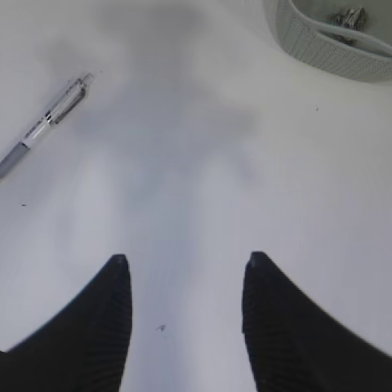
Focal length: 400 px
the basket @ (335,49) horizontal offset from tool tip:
13.1 centimetres right
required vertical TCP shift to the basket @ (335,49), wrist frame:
3.3 centimetres up
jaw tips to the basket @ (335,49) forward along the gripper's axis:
25.1 centimetres
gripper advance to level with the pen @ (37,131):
28.3 centimetres
